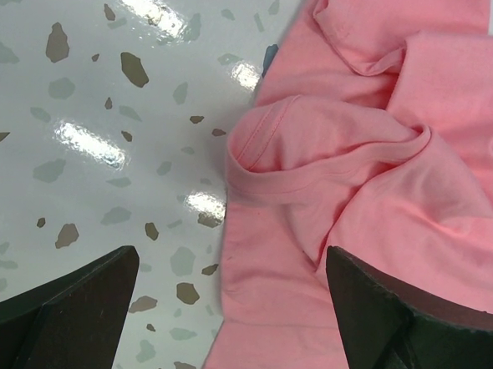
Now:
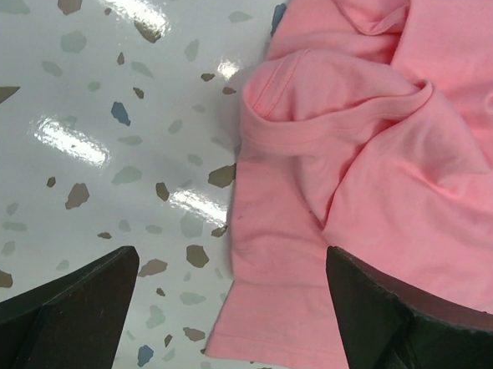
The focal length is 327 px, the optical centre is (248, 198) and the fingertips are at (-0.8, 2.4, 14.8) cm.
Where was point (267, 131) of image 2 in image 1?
[252, 181]
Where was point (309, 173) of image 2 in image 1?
[300, 217]
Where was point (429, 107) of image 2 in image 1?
[427, 152]
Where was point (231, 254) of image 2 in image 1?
[221, 293]
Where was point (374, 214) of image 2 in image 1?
[371, 255]
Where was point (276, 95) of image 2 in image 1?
[262, 145]
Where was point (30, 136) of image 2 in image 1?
[20, 179]
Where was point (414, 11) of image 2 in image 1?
[411, 55]
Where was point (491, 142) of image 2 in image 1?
out of view
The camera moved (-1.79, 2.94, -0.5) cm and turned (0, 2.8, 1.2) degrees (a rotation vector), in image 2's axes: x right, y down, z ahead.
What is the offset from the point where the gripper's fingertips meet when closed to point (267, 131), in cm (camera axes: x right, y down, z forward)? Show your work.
Match in image 1: (252, 181)
Lens distortion: small
With the camera's turn undone = (252, 181) rotated by (0, -2.8, -1.2) degrees = (236, 181)
Shift in y = 181 - 131 = 50 px
Pixels from centre = 181 - 198 = -17 px
Depth = (focal length * move down - pixels from centre * move ahead) / shift = (327 * 2.94 - (-17) * (-0.5)) / 50 = (961.38 - 8.5) / 50 = 952.88 / 50 = 19.1 cm
Right of the camera = (x - centre x) * depth / focal length = (267 - 248) * 19.1 / 327 = 1.1 cm
Down from the camera = (y - centre y) * depth / focal length = (131 - 198) * 19.1 / 327 = -3.9 cm
From the fingertips = (right, down, depth) - fingertips = (1.1, -3.9, 19.1) - (-0.8, 2.4, 14.8) = (1.9, -6.3, 4.3) cm
If I closed now, would that point be between the fingertips? no
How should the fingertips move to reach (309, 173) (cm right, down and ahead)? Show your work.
Match in image 1: (300, 217)
Lens distortion: small
With the camera's turn undone = (300, 217) rotated by (0, -2.8, -1.2) degrees = (284, 216)
Shift in y = 216 - 173 = 43 px
Pixels from centre = 216 - 198 = 18 px
Depth = (focal length * move down - pixels from centre * move ahead) / shift = (327 * 2.94 - 18 * (-0.5)) / 43 = (961.38 - (-9)) / 43 = 970.38 / 43 = 22.6 cm
Right of the camera = (x - centre x) * depth / focal length = (309 - 248) * 22.6 / 327 = 4.2 cm
Down from the camera = (y - centre y) * depth / focal length = (173 - 198) * 22.6 / 327 = -1.7 cm
From the fingertips = (right, down, depth) - fingertips = (4.2, -1.7, 22.6) - (-0.8, 2.4, 14.8) = (5.0, -4.1, 7.8) cm
If I closed now, would that point be between the fingertips? no
